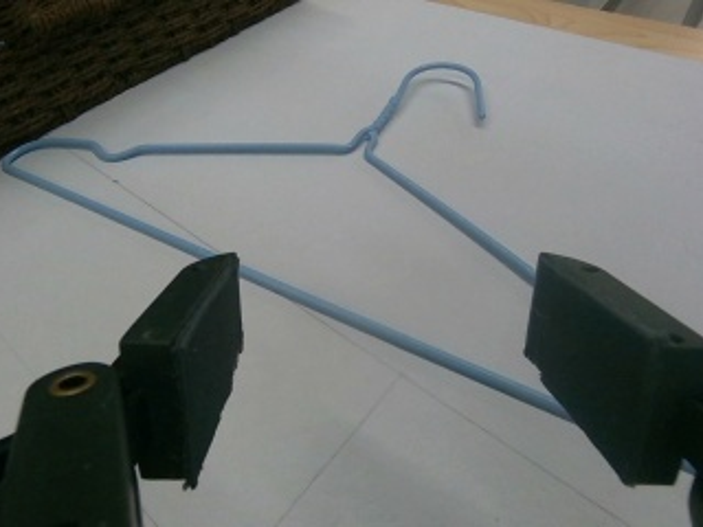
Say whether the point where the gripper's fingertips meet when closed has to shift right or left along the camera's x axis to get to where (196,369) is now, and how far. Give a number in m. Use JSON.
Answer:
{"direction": "left", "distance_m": 0.031}

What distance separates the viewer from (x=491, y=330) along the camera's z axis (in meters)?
0.193

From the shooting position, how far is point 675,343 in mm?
68

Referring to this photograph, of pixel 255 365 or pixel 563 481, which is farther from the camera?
pixel 255 365

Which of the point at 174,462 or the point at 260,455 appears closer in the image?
the point at 174,462

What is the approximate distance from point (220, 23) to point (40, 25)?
0.440 feet

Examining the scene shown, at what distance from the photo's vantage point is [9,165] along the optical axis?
28.5 cm

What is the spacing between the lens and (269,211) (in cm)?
24.8

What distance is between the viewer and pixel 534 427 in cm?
16.7

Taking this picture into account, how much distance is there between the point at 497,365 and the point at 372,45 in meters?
0.272

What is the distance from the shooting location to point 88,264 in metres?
0.232

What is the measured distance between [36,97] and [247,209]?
0.170 m

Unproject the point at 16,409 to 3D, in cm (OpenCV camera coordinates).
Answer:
(-13.2, 5.8, 18.4)

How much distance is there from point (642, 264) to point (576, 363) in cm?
15.1

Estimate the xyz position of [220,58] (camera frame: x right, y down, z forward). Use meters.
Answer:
(-0.100, -0.158, 0.362)

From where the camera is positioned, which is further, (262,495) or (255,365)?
(255,365)

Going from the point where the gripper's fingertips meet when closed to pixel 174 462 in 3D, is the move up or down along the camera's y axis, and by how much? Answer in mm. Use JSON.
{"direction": "down", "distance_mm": 24}

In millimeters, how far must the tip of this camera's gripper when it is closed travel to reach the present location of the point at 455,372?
85

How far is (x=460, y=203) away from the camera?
9.53 inches

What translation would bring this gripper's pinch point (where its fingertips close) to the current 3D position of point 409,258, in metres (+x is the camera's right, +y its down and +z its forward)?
(0.020, -0.009, 0.108)

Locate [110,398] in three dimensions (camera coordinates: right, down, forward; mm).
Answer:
(-32, 18, 63)

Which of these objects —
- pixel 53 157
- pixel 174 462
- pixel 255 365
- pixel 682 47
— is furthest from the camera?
pixel 682 47

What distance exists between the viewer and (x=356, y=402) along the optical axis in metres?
0.177

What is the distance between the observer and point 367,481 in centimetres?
15.9

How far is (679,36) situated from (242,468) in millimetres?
441

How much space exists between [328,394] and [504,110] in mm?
207

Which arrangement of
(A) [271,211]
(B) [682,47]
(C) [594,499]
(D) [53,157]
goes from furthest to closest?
(B) [682,47] > (D) [53,157] > (A) [271,211] > (C) [594,499]
